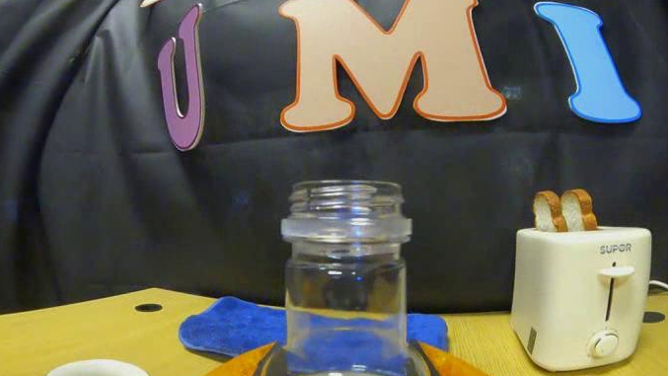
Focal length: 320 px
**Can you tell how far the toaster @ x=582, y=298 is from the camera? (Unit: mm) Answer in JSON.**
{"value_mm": 207}

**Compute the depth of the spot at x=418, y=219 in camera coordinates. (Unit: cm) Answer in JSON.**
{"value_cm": 50.1}

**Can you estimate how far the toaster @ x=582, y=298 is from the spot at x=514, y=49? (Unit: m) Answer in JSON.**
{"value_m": 0.490}

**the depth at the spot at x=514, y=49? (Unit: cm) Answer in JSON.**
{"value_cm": 45.8}

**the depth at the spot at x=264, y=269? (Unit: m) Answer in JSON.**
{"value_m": 0.565}

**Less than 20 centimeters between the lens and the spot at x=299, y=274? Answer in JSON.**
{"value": true}

